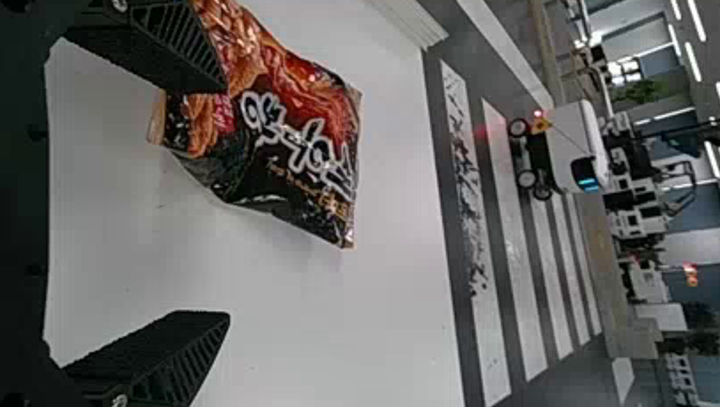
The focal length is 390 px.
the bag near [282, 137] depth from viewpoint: 0.30 m.
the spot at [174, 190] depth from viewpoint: 0.26 m.
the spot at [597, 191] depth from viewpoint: 7.16 m.
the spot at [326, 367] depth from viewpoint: 0.33 m.
